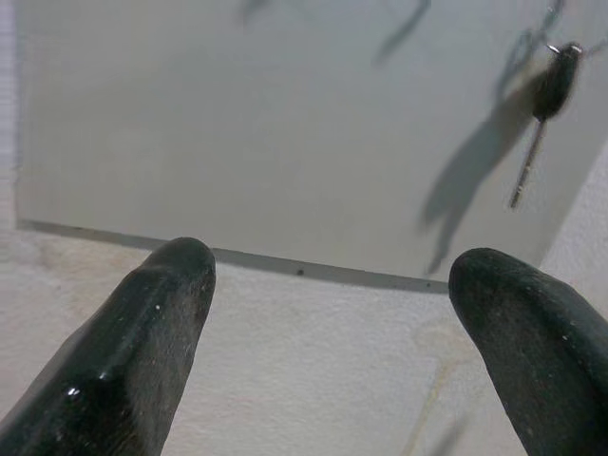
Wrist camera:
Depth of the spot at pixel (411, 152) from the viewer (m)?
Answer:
Somewhere near 0.19 m.
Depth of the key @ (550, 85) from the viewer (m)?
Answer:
Somewhere near 0.19 m.
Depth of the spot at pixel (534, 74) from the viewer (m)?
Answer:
Somewhere near 0.19 m.
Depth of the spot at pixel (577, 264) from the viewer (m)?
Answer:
Somewhere near 0.24 m.
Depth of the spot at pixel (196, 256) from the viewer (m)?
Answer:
Somewhere near 0.09 m.
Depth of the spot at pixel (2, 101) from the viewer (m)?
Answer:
Somewhere near 0.16 m.
